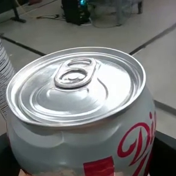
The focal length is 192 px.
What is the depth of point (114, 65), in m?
0.083
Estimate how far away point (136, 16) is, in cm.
308.9
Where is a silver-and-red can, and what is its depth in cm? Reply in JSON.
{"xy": [83, 135], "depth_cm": 6.3}
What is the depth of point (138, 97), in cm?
6.7
